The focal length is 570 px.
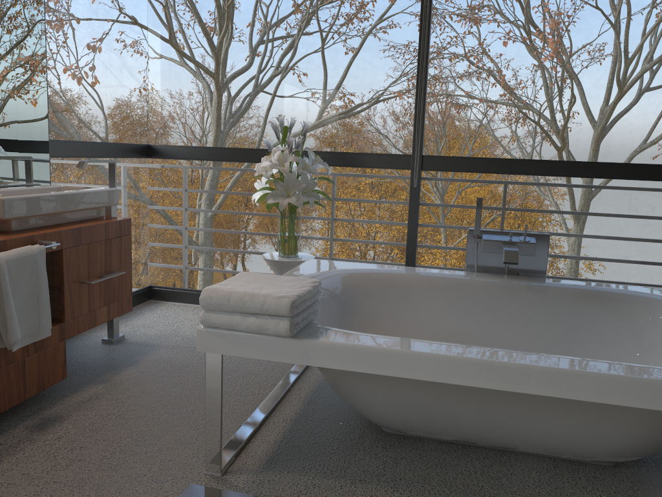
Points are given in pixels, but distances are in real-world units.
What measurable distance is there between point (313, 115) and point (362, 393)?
4002 mm

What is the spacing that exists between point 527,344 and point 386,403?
0.93 m

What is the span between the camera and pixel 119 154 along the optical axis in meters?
3.57

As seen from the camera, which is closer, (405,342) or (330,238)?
(405,342)

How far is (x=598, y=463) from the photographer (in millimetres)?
2054

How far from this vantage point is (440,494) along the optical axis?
1839 millimetres

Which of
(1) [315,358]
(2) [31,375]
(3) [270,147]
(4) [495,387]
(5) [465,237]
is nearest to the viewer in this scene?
(4) [495,387]

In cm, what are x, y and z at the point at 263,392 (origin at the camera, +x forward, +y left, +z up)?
(257, 30, -67)

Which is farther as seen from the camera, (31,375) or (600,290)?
(600,290)

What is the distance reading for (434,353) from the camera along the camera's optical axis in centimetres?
167

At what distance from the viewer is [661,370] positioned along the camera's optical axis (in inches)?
63.1

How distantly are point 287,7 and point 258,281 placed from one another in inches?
180

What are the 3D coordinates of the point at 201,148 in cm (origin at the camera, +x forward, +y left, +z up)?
(380, 86, 62)

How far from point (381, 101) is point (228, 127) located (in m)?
4.57

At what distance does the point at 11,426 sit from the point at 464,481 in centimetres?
168

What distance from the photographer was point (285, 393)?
8.43 feet

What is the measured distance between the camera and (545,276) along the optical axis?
288 centimetres

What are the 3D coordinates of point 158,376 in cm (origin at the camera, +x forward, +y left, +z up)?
(270, 81, -63)

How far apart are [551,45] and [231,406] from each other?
36.1 ft

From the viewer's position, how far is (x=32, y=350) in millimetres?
2284

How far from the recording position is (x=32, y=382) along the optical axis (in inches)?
90.6

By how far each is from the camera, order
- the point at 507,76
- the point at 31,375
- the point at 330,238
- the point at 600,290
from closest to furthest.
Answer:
the point at 31,375, the point at 600,290, the point at 507,76, the point at 330,238

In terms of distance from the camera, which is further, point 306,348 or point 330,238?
point 330,238
